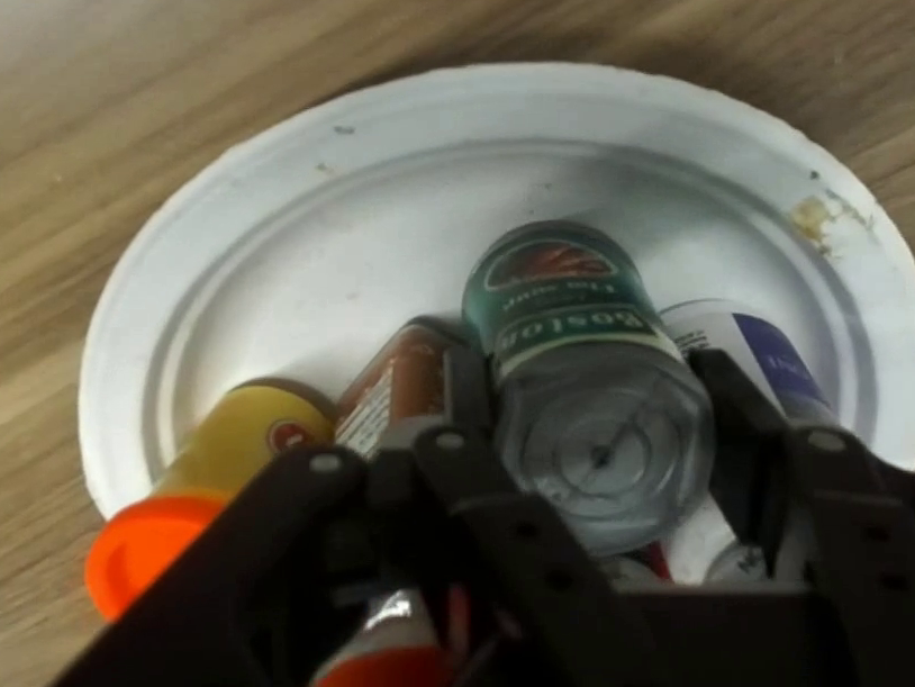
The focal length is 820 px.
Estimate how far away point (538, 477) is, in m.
0.155
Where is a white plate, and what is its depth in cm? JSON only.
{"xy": [317, 241], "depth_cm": 20.0}
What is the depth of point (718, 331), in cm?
20.3
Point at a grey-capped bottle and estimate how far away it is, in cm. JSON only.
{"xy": [601, 426], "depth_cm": 15.2}
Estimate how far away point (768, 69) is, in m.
0.180
